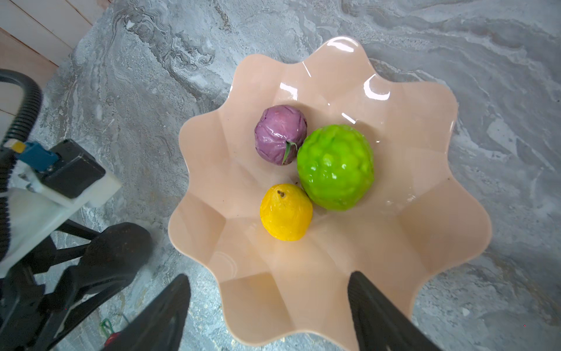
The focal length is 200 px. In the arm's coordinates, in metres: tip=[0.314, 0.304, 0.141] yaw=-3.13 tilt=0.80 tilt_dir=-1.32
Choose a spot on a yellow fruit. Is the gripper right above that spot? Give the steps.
Yellow fruit: at (285, 210)
Where the gripper would land: (290, 260)
Gap right in the image: about 0.001 m
Gap up in the image: about 0.041 m
Image right, in the arm's axes = (cos(yaw), sin(yaw)) = (cos(-3.13), sin(-3.13)) = (-1.000, -0.012)
Image up, in the arm's axes = (-sin(yaw), cos(yaw)) = (0.012, -1.000)
Move = gap right * image right + gap up * image up = 0.001 * (-1.000, -0.012) + 0.041 * (0.012, -1.000) = (-0.001, -0.041) m
Target = tip + move = (0.314, 0.304) + (-0.001, -0.041) = (0.313, 0.263) m
Distance to move = sqrt((-0.001)^2 + (-0.041)^2) = 0.041 m
Lined up (within 0.02 m)? 0.041 >= 0.02, so no
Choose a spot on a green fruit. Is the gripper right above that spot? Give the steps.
Green fruit: at (336, 155)
Where the gripper would land: (290, 260)
Gap right in the image: about 0.045 m
Gap up in the image: about 0.076 m
Image right, in the arm's axes = (cos(yaw), sin(yaw)) = (cos(-3.13), sin(-3.13)) = (-1.000, -0.012)
Image up, in the arm's axes = (-sin(yaw), cos(yaw)) = (0.012, -1.000)
Move = gap right * image right + gap up * image up = 0.045 * (-1.000, -0.012) + 0.076 * (0.012, -1.000) = (-0.044, -0.077) m
Target = tip + move = (0.314, 0.304) + (-0.044, -0.077) = (0.270, 0.227) m
Distance to move = sqrt((-0.044)^2 + (-0.077)^2) = 0.089 m
Lined up (within 0.02 m)? 0.089 >= 0.02, so no
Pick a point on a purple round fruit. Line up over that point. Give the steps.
Purple round fruit: at (281, 128)
Where the gripper would land: (290, 260)
Gap right in the image: about 0.001 m
Gap up in the image: about 0.111 m
Image right, in the arm's axes = (cos(yaw), sin(yaw)) = (cos(-3.13), sin(-3.13)) = (-1.000, -0.012)
Image up, in the arm's axes = (-sin(yaw), cos(yaw)) = (0.012, -1.000)
Move = gap right * image right + gap up * image up = 0.001 * (-1.000, -0.012) + 0.111 * (0.012, -1.000) = (0.000, -0.111) m
Target = tip + move = (0.314, 0.304) + (0.000, -0.111) = (0.314, 0.193) m
Distance to move = sqrt(0.000^2 + (-0.111)^2) = 0.111 m
Already lined up (within 0.02 m)? 0.111 >= 0.02, so no
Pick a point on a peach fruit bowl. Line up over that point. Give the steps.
Peach fruit bowl: at (415, 228)
Where the gripper would land: (290, 260)
Gap right in the image: about 0.103 m
Gap up in the image: about 0.025 m
Image right, in the arm's axes = (cos(yaw), sin(yaw)) = (cos(-3.13), sin(-3.13)) = (-1.000, -0.012)
Image up, in the arm's axes = (-sin(yaw), cos(yaw)) = (0.012, -1.000)
Move = gap right * image right + gap up * image up = 0.103 * (-1.000, -0.012) + 0.025 * (0.012, -1.000) = (-0.103, -0.026) m
Target = tip + move = (0.314, 0.304) + (-0.103, -0.026) = (0.211, 0.278) m
Distance to move = sqrt((-0.103)^2 + (-0.026)^2) = 0.106 m
Already lined up (within 0.02 m)? 0.106 >= 0.02, so no
